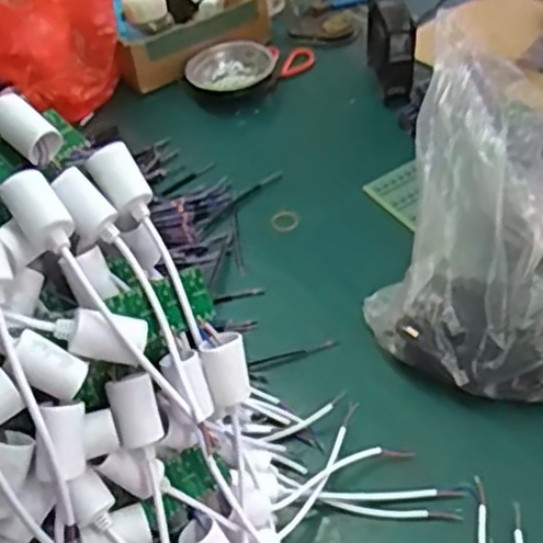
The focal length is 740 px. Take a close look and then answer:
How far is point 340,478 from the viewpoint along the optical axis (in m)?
0.67

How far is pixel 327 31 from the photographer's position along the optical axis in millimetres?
1206

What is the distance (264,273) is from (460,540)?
0.36 metres

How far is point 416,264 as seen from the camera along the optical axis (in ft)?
2.30

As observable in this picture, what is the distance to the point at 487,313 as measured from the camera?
2.179 ft

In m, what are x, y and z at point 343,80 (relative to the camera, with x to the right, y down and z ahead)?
(0.108, -0.286, 1.110)

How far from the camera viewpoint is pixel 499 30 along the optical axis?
1.12m

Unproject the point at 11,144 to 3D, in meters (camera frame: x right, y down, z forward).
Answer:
(-0.168, -0.082, 0.477)

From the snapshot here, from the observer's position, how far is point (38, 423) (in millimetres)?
421

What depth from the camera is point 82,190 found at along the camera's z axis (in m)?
0.48

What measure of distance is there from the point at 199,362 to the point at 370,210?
0.46 m

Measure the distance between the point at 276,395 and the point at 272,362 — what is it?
39 millimetres

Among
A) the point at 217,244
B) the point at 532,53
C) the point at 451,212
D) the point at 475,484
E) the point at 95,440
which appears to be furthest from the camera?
the point at 532,53

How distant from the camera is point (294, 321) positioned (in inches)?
30.83

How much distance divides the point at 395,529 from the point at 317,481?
75 mm

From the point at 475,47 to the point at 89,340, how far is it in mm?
505

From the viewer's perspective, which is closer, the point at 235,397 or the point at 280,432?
the point at 235,397

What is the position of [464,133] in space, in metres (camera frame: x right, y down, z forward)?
(0.184, -0.132, 0.709)

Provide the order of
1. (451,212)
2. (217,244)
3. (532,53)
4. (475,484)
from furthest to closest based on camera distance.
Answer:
(532,53) > (217,244) > (451,212) > (475,484)

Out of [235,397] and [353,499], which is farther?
[353,499]

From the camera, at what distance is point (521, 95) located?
75.4 cm

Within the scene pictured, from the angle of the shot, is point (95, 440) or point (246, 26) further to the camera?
point (246, 26)

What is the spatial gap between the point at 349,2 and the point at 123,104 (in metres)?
0.45
